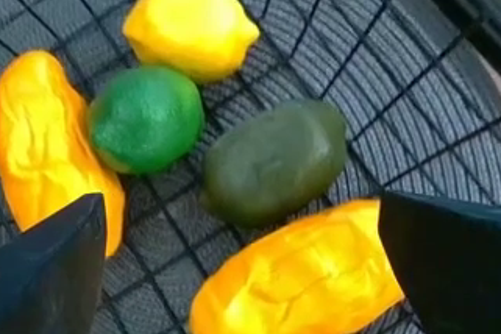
If the wrist turned the camera away from the green lime-like fruit seen at [145, 111], would it be turning left or right?
right
Which image direction, right or left, takes a centred tool toward the green lime-like fruit seen at [145, 111]?
left
